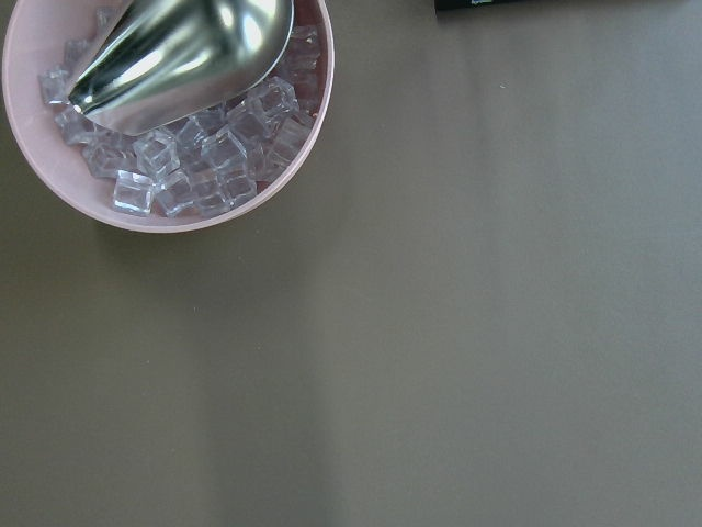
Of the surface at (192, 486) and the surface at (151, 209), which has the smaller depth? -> surface at (151, 209)
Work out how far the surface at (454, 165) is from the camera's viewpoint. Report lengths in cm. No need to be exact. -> 38
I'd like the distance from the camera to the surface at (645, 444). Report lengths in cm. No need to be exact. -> 37
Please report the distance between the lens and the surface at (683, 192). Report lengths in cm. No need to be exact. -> 37
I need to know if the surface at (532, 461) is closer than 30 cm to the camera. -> no
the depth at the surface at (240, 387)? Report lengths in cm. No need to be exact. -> 38
